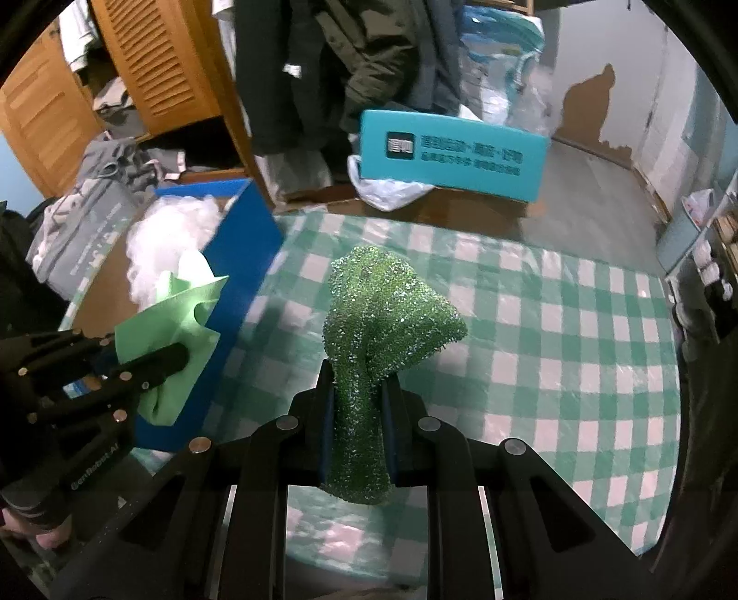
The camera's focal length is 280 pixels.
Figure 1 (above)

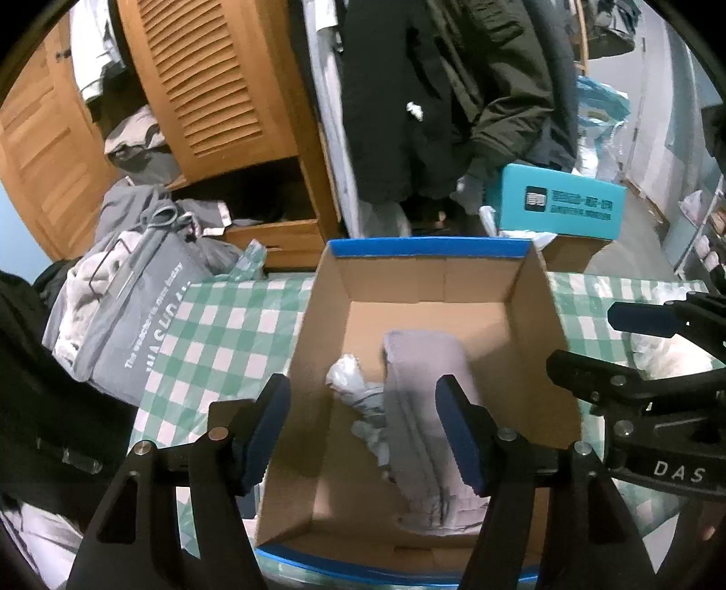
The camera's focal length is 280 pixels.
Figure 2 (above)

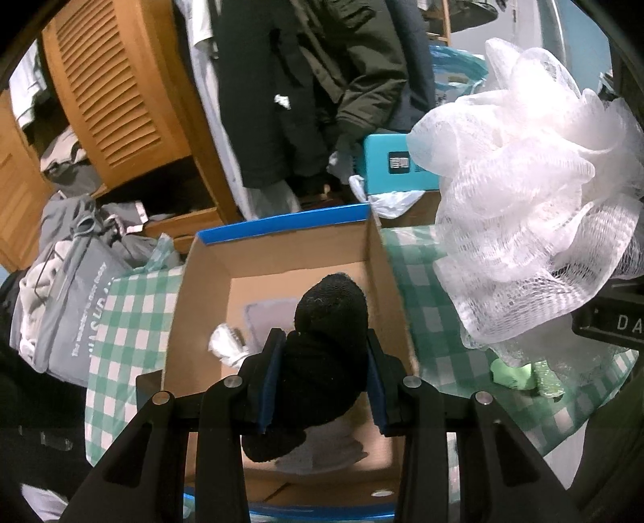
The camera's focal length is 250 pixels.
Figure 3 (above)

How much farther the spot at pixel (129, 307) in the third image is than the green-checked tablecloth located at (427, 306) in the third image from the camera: 7.0 cm.
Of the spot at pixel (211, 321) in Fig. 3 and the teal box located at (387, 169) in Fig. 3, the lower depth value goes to the spot at pixel (211, 321) in Fig. 3.
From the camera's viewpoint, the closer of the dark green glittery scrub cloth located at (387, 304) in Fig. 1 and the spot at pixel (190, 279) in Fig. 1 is the dark green glittery scrub cloth located at (387, 304) in Fig. 1.
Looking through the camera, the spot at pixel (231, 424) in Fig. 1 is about 25.4 cm away.
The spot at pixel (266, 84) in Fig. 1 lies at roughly 44.8 cm from the camera.
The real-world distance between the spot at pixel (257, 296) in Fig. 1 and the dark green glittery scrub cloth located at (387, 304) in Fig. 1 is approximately 26.6 cm.
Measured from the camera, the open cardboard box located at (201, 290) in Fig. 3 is 28.9 cm away.
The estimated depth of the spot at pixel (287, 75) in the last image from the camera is 40.9 cm.
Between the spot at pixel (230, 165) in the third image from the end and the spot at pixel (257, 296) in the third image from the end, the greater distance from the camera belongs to the spot at pixel (230, 165) in the third image from the end.
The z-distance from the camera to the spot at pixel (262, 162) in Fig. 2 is 61.1 cm.
